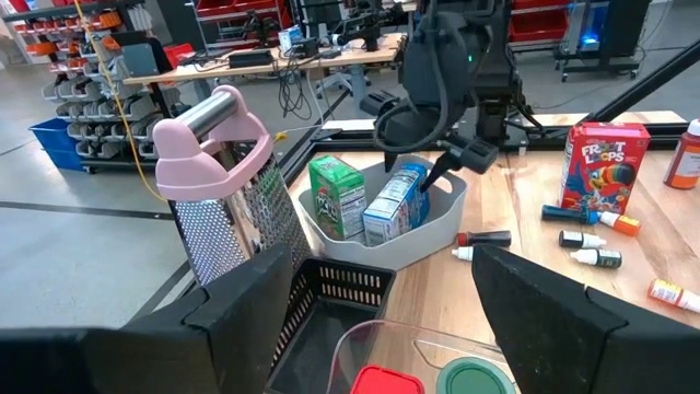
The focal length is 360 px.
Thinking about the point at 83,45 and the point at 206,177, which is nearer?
the point at 206,177

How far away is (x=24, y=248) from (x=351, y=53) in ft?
7.700

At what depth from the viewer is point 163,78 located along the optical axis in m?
2.266

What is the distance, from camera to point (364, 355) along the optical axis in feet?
0.992

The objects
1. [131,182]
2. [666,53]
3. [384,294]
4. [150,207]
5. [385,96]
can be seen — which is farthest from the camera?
[666,53]

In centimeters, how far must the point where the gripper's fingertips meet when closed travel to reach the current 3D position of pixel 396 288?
32.9

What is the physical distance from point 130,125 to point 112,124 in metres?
0.241

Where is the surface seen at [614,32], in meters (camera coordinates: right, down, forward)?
(2.492, -1.603, 3.340)

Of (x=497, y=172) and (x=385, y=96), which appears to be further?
(x=497, y=172)

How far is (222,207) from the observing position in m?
0.310

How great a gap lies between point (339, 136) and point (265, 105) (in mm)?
3099

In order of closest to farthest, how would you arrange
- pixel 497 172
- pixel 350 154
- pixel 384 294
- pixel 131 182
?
1. pixel 384 294
2. pixel 497 172
3. pixel 350 154
4. pixel 131 182

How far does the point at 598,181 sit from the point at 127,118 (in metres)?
2.929

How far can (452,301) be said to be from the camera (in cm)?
39.7

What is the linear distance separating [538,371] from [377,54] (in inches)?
80.93

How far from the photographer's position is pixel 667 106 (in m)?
2.539

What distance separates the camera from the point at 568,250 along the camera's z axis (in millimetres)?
438

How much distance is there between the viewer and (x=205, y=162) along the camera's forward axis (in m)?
0.291

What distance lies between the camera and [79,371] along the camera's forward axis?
1.38 inches

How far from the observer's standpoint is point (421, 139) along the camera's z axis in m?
0.379

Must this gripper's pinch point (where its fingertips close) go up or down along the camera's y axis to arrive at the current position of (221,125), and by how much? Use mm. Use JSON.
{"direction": "up", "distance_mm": 99}

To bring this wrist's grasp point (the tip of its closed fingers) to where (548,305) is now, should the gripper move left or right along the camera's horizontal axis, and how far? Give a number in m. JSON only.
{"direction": "right", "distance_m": 0.029}

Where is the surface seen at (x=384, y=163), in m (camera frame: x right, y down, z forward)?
(0.046, -0.054, 0.520)

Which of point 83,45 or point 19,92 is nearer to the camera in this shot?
point 83,45

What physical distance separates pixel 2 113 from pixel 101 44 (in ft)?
10.686

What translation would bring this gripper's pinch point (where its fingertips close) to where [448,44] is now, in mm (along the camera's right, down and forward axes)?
(75, -158, 204)

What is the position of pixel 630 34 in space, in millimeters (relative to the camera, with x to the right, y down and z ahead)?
(2633, -1573, 3321)
